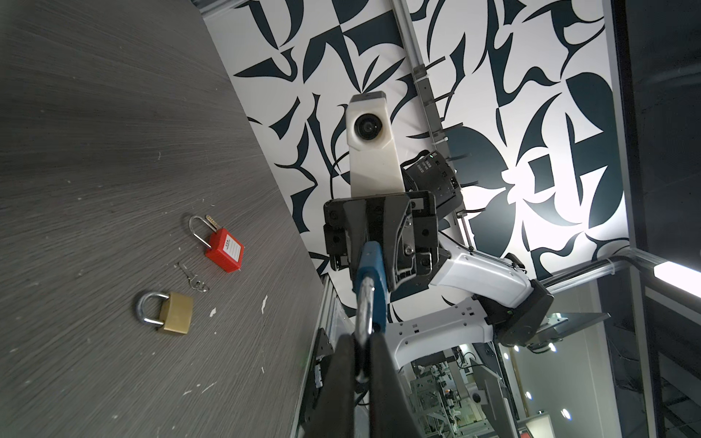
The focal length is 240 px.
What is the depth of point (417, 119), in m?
0.673
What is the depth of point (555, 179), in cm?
71.4
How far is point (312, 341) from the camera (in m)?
0.521
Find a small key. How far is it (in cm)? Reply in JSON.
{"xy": [198, 285], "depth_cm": 29.1}
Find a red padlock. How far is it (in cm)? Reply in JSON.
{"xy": [225, 253], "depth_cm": 32.4}
